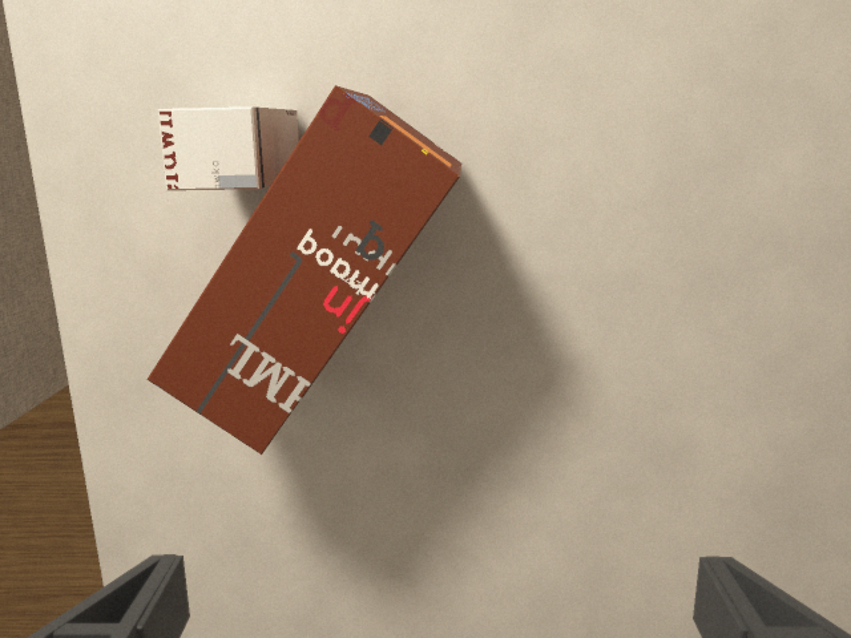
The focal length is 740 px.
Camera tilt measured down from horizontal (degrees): 75
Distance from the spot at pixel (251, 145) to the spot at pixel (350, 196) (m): 0.049
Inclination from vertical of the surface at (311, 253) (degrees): 90
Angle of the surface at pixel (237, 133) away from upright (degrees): 90
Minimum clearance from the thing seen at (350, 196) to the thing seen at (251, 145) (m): 0.006
